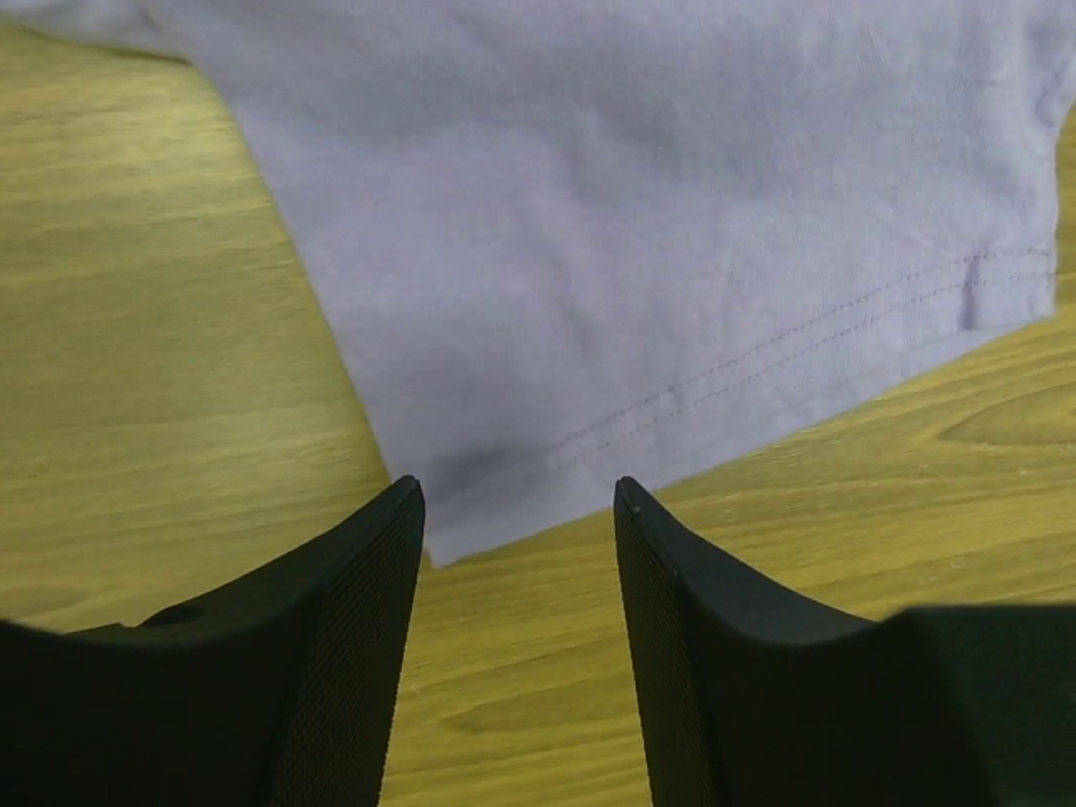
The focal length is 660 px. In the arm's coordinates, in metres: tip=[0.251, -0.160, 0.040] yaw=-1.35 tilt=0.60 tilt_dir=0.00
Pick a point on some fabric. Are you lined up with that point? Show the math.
Fabric: pixel (629, 236)
Where the gripper would land if lowered vertically: (504, 441)
Gap right in the image ≈ 0.031 m
Gap up in the image ≈ 0.052 m
Image right, in the arm's axes = (cos(yaw), sin(yaw)) = (cos(-1.35), sin(-1.35)) = (0.219, -0.976)
Image up, in the arm's axes = (-sin(yaw), cos(yaw)) = (0.976, 0.219)
Move = gap right × image right + gap up × image up = 0.031 × (0.219, -0.976) + 0.052 × (0.976, 0.219) = (0.058, -0.019) m
Target = tip + move = (0.251, -0.160) + (0.058, -0.019) = (0.309, -0.179) m
Distance to move = √(0.058² + (-0.019)²) = 0.061 m
Lined up (within 0.02 m)? 0.061 ≥ 0.02, so no
